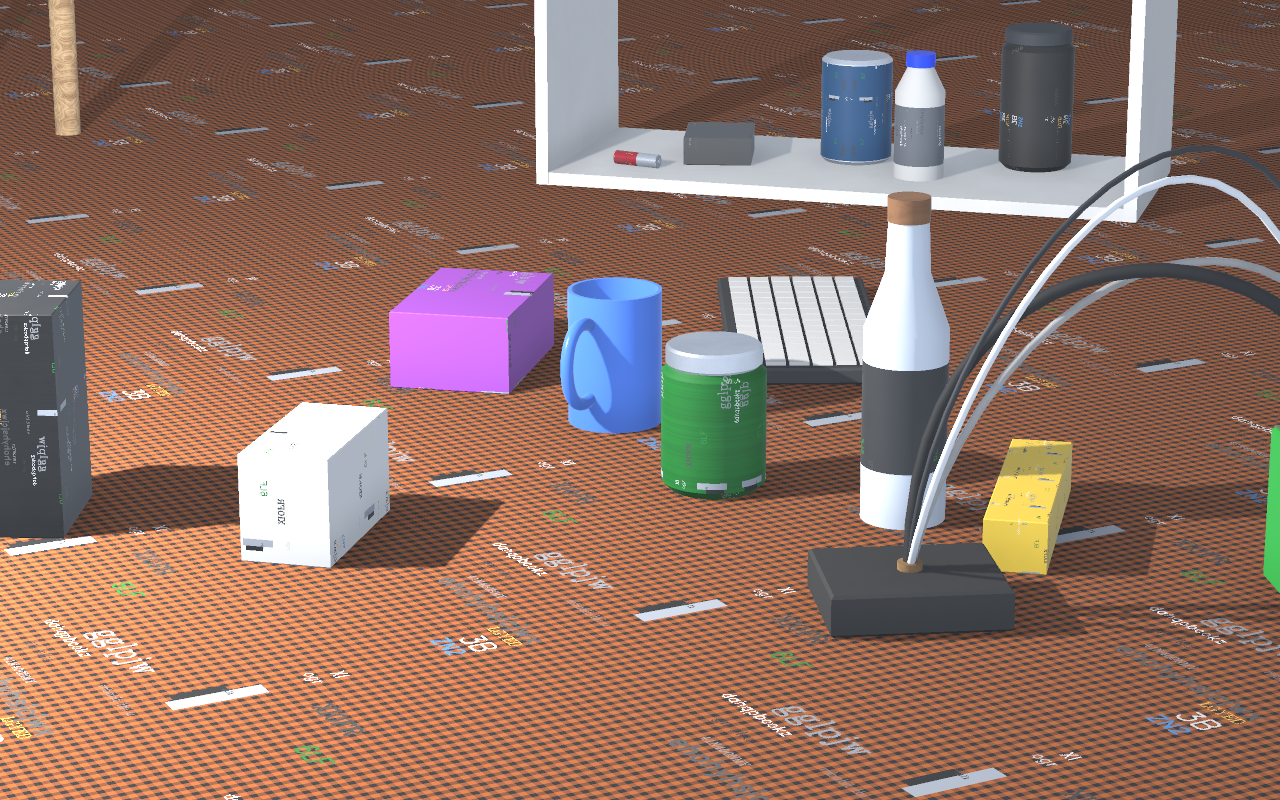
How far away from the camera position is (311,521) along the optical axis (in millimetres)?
2123

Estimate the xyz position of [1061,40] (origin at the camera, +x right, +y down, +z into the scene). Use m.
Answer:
(0.430, -0.367, 3.231)

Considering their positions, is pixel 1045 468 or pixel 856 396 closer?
pixel 1045 468

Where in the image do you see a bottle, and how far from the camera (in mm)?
(902,367), 2173 mm

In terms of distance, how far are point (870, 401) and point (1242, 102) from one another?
1.634 meters

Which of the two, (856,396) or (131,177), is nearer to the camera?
(856,396)

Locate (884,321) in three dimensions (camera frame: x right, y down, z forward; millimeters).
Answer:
(168, -54, 2173)

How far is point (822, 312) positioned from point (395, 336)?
398 millimetres

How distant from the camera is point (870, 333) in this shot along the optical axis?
2.181 metres

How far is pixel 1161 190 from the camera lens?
3.244 m

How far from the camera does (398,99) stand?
372.0cm

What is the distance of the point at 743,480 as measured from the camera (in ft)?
7.440

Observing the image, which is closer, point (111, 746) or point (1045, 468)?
point (111, 746)

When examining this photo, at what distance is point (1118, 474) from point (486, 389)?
52.1cm

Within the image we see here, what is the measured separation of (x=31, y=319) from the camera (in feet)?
7.042

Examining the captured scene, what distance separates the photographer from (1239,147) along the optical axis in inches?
135.79

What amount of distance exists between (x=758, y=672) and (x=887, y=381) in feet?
1.021

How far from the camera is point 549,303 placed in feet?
8.678
